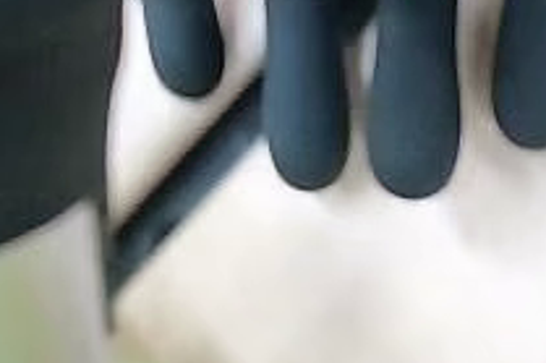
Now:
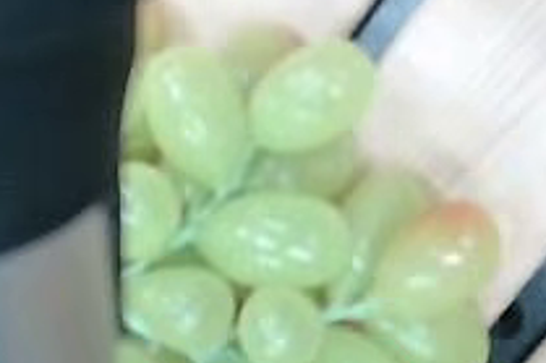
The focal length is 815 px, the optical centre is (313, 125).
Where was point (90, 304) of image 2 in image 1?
on the gripper
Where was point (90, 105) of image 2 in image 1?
on the gripper
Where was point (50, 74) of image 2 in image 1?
on the gripper
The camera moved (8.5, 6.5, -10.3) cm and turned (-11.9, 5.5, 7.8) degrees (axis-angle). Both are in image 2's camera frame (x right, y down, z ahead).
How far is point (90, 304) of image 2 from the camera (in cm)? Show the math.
Same point in image 1: it moves with the camera, so can't triangulate
Depth ~ 6.3 cm
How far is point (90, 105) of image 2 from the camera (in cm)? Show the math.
Same point in image 1: it moves with the camera, so can't triangulate
Depth ~ 5.5 cm
